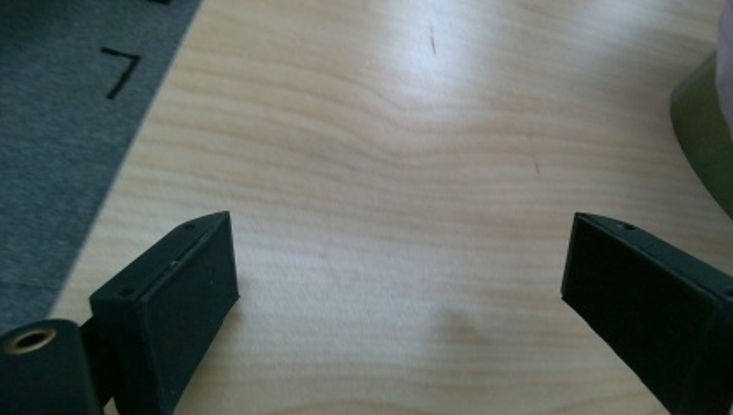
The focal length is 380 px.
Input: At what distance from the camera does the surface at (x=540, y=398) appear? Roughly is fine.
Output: 0.12 metres.
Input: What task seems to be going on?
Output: No clear task is under way; the gripper is open and empty above a tabletop.
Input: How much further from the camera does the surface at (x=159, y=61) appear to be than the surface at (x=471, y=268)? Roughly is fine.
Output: 0.87 metres.
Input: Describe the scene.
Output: An open black gripper, with one jaw on each side, hovers over a pale wooden surface with nothing between the jaws. A greenish rounded object with something pale purple against it is partly visible at the right edge. On the left, beyond the edge of the wood, is a dark grey-blue surface with black angled marks.
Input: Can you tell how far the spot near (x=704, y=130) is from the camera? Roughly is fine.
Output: 0.19 metres.
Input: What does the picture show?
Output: It shows an empty, open black gripper over a light wood-grain tabletop, with part of a greenish object at the right edge.
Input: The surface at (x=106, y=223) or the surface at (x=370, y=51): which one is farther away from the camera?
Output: The surface at (x=370, y=51).
